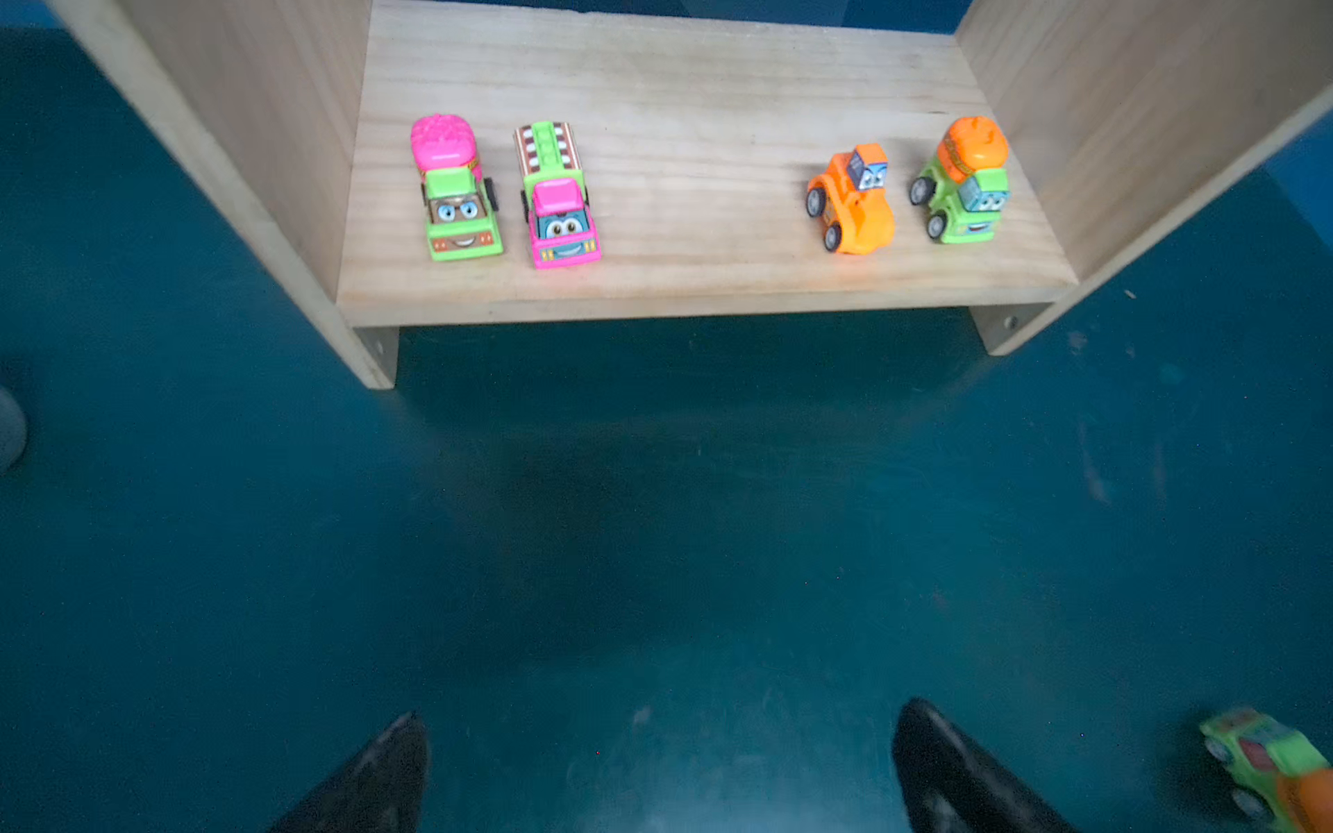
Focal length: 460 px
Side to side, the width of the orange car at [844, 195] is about 36 millimeters.
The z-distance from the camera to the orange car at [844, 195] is 222 millimeters.
